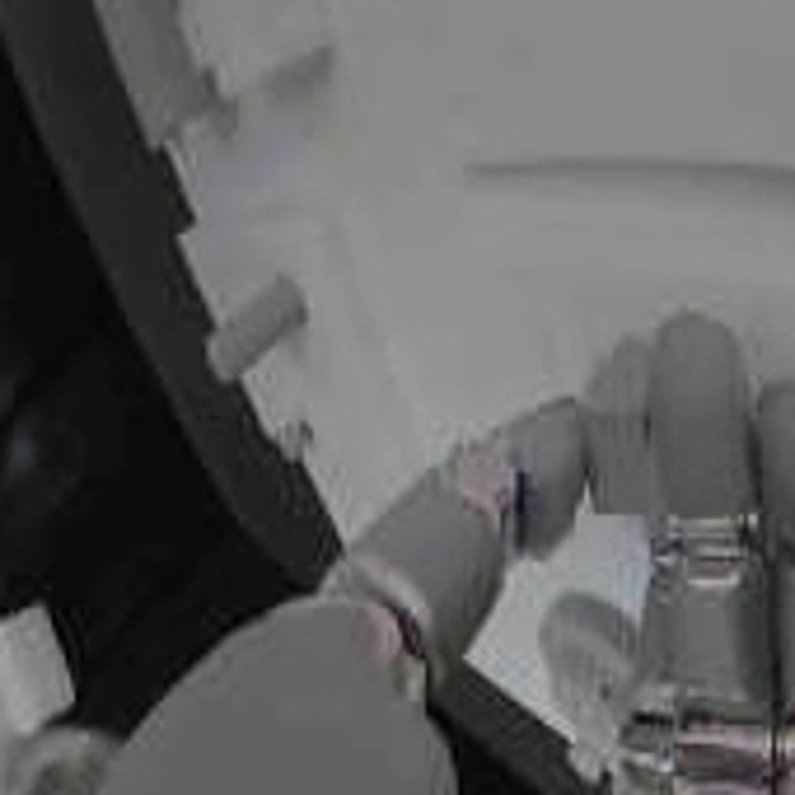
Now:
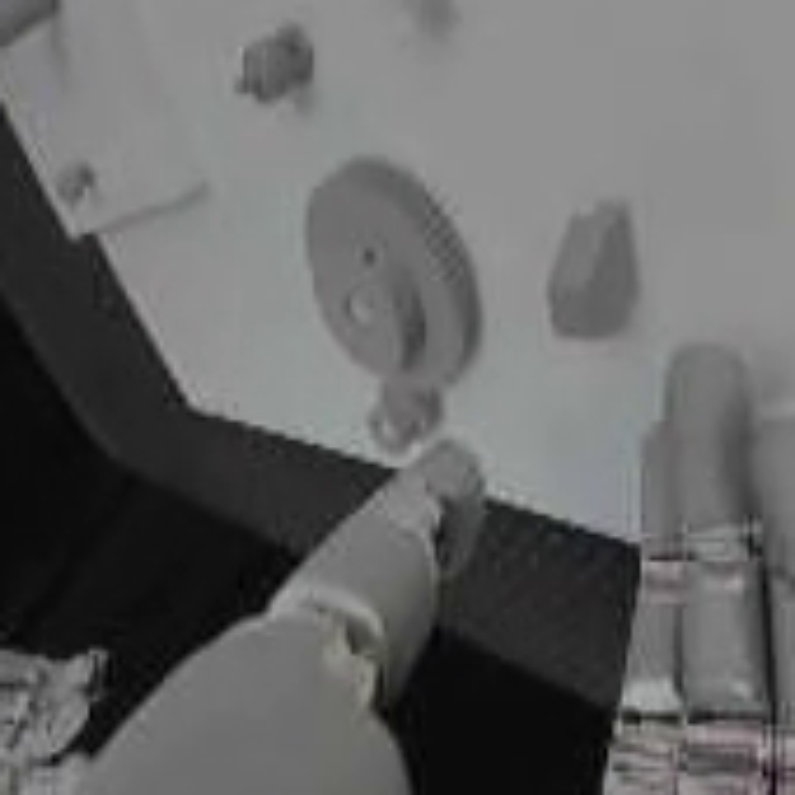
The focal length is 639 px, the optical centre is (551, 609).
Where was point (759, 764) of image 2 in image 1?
moved
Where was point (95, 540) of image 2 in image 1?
[202, 557]
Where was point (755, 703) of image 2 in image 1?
moved
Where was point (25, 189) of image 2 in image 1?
[203, 332]
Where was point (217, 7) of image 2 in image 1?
[483, 421]
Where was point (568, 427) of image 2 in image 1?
out of view
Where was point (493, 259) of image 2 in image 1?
hidden
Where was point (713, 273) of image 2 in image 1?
out of view
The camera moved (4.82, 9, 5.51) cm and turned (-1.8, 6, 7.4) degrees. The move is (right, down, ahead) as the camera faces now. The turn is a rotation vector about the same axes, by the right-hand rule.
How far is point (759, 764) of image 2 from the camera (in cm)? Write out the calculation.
In image 1: it moved, so can't triangulate
Estimated depth ≈ 9.1 cm
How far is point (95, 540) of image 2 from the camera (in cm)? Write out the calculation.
In image 1: (202, 557)
Lens distortion: too large to triangulate
Estimated depth ≈ 109.0 cm
